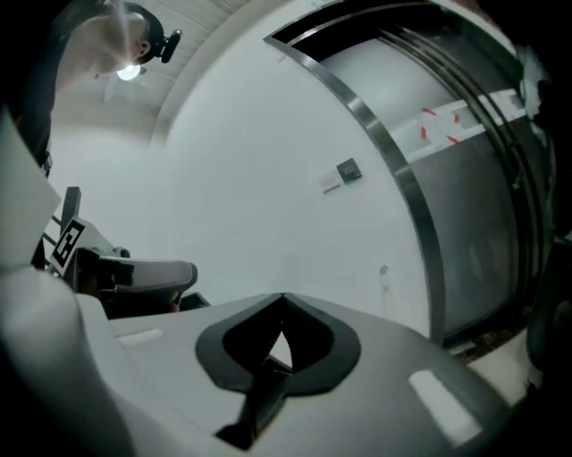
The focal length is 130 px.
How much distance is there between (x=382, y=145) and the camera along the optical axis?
45.7cm

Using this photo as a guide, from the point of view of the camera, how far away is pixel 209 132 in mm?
1122

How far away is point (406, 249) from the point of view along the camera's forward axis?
0.467 metres

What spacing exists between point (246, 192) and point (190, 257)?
121.3 centimetres

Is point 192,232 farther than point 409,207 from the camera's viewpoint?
Yes

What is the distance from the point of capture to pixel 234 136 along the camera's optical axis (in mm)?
932

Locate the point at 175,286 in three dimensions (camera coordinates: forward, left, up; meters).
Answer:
(0.099, 0.104, -0.056)

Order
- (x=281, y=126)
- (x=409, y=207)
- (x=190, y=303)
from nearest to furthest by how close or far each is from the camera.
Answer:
1. (x=409, y=207)
2. (x=281, y=126)
3. (x=190, y=303)

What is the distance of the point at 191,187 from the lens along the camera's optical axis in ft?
4.274

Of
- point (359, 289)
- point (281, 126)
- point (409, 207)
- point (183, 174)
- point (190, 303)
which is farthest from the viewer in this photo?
point (183, 174)

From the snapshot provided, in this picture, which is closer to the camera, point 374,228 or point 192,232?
point 374,228

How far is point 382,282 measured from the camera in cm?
52.0

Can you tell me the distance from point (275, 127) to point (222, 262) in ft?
3.695

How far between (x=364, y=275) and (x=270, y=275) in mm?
547

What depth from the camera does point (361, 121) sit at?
19.31 inches

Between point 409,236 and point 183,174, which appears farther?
point 183,174

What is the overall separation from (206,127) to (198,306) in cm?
198.6

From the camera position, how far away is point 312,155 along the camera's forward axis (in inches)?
25.92

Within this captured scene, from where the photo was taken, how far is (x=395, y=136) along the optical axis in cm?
56.7

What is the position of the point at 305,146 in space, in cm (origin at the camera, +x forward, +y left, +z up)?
(67.3, -10.1, 43.6)

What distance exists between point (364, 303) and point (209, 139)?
179.8 centimetres

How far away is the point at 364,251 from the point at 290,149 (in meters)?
0.669

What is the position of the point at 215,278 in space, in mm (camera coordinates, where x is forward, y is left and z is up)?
(1166, 680, -498)
